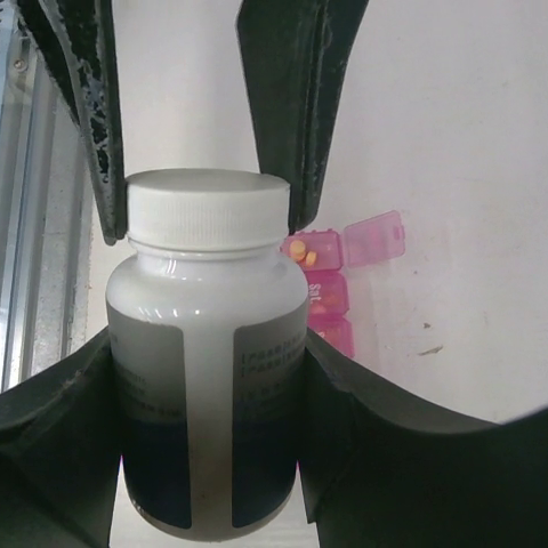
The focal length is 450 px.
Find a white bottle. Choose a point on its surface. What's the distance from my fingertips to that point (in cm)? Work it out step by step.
Where the fingertips would meet: pixel (211, 330), depth ≈ 14.9 cm
White bottle: pixel (207, 307), depth ≈ 9.1 cm
Forward = object depth - fingertip depth = 9.1 - 14.9 = -5.8 cm
Right of the fingertips ≈ 0.0 cm
Down from the fingertips ≈ -1.1 cm
Total distance = √(forward² + right² + down²) = √((-5.8)² + 0.0² + (-1.1)²) = 5.9 cm
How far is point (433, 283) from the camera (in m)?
0.29
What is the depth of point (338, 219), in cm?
30.9
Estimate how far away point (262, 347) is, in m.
0.10
